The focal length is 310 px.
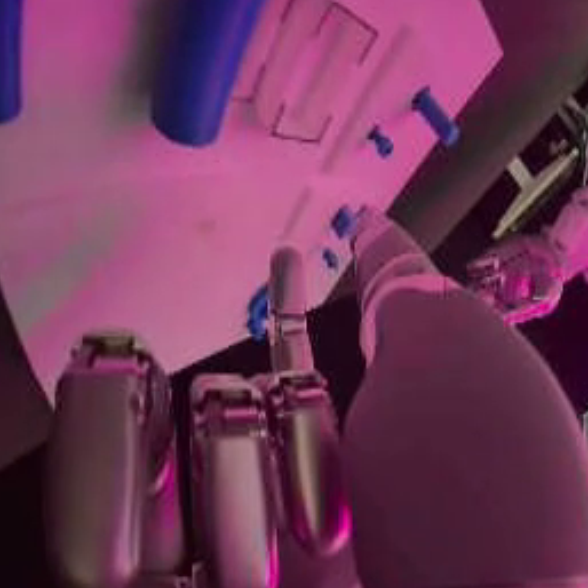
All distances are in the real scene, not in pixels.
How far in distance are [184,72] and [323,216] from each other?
0.683 feet

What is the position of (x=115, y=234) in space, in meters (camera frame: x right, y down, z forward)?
(-0.105, -0.030, 0.168)

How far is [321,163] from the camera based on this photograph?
0.241m

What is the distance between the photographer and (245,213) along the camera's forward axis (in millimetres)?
236

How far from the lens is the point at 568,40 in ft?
0.916

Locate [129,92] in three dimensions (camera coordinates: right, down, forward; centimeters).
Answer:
(-7.5, -7.3, 12.2)

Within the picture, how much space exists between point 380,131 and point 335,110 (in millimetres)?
61

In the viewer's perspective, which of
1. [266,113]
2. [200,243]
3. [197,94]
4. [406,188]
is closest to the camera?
[197,94]

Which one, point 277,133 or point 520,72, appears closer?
point 277,133

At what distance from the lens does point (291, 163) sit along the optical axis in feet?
0.733

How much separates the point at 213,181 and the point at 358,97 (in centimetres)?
10.9

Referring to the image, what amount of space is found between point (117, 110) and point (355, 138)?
0.172 m

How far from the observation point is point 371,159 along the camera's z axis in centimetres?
27.5

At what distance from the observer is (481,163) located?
0.470m

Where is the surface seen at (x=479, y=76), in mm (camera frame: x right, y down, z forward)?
(182, -190, 260)

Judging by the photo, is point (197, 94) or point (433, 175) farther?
point (433, 175)

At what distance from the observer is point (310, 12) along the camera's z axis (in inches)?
5.07

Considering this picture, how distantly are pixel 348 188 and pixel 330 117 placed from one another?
88mm

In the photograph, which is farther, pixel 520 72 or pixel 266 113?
pixel 520 72

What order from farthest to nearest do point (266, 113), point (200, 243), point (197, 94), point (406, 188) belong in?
point (406, 188), point (200, 243), point (266, 113), point (197, 94)

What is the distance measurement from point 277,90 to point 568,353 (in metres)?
3.022

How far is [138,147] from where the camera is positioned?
144 mm

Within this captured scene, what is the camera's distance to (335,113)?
0.682 feet
